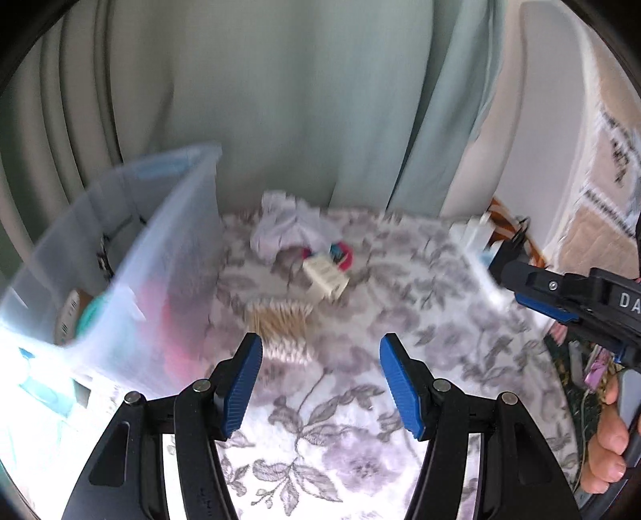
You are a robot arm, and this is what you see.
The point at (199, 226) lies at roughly 24.0 centimeters from the camera.
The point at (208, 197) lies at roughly 25.8 centimeters from the camera.
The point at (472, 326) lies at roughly 28.1 centimeters from the camera.
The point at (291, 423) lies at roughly 20.1 centimeters from the camera.
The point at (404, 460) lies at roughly 17.2 centimeters from the camera.
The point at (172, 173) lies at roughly 28.0 centimeters from the camera.
